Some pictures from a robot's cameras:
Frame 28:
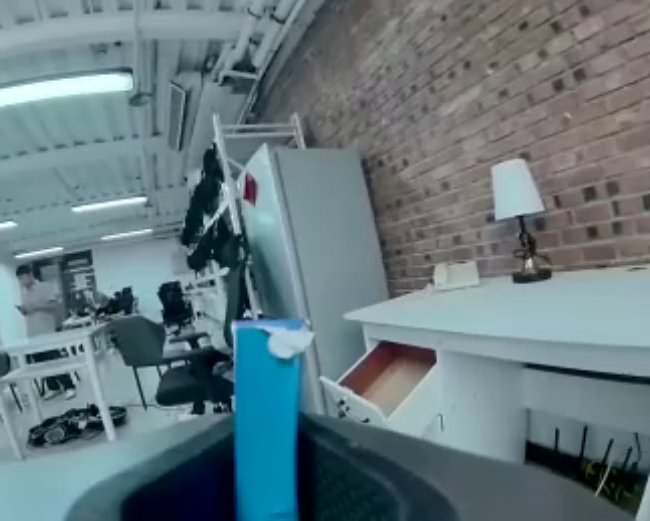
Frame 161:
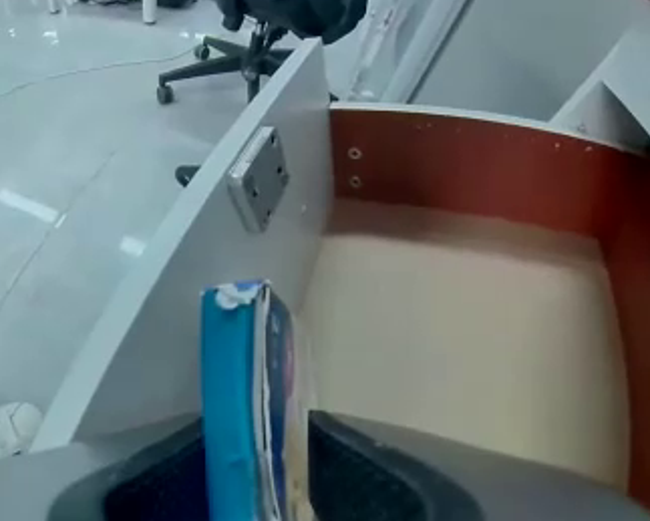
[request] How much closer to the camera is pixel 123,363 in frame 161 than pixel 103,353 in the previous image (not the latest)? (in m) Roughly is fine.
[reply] 1.8
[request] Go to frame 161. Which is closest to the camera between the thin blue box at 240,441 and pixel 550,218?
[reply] thin blue box at 240,441
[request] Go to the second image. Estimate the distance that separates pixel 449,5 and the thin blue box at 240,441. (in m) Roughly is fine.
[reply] 0.6
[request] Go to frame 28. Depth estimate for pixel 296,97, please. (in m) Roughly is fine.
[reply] 2.1
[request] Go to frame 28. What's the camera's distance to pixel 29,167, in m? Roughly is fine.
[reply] 2.4
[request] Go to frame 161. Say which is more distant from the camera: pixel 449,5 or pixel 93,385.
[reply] pixel 449,5
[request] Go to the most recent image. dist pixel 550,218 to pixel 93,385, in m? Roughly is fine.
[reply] 0.3
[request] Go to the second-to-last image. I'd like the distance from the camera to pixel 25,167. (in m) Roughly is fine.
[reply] 2.3
